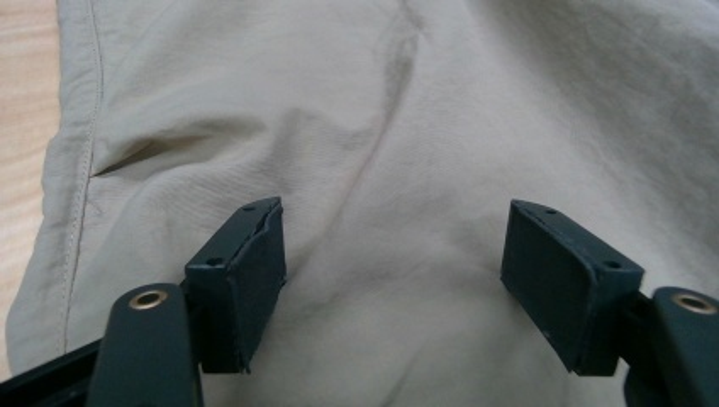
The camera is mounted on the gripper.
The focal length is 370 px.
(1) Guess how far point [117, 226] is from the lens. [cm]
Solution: 9.5 centimetres.
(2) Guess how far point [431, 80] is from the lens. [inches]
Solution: 5.5 inches.
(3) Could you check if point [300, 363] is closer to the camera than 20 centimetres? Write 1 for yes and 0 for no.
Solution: 1
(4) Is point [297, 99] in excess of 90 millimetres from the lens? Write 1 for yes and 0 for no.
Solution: 1
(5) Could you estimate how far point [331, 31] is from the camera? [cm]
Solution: 15.7 centimetres.
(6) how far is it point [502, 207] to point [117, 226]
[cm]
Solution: 10.8 centimetres.
